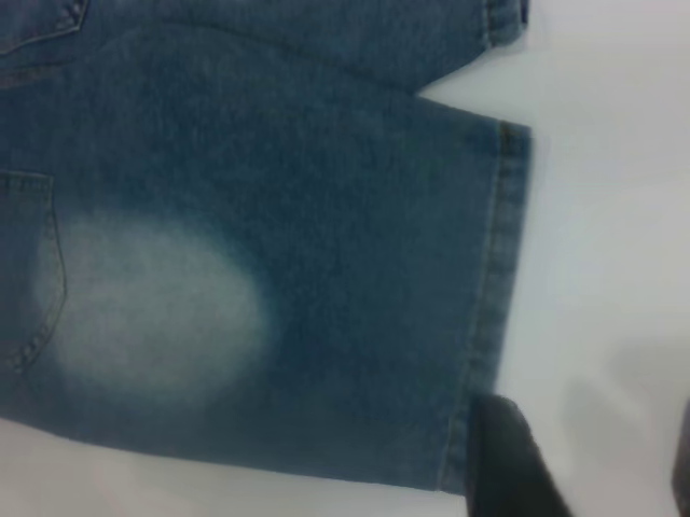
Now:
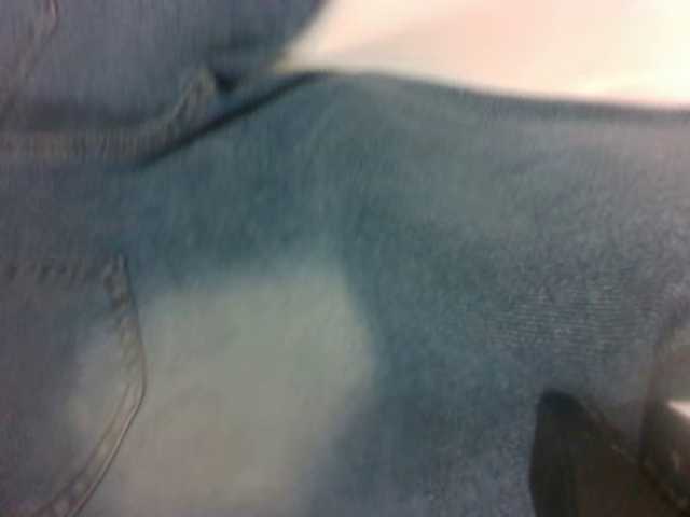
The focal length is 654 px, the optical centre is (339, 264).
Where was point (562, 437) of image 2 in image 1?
on the gripper
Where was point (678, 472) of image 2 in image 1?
on the gripper
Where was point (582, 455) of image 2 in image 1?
on the gripper
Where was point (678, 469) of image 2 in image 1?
on the gripper
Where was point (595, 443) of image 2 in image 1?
on the gripper
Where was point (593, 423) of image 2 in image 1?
on the gripper
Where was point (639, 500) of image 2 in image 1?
on the gripper
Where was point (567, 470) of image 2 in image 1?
on the gripper
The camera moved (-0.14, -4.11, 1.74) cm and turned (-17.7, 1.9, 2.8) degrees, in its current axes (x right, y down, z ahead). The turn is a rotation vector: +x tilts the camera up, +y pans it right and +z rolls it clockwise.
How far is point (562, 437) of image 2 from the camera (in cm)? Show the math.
Same point in image 1: it moves with the camera, so can't triangulate
Depth by eye ≈ 11.0 cm
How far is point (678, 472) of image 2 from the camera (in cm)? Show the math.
Same point in image 1: it moves with the camera, so can't triangulate
Depth by eye ≈ 11.0 cm
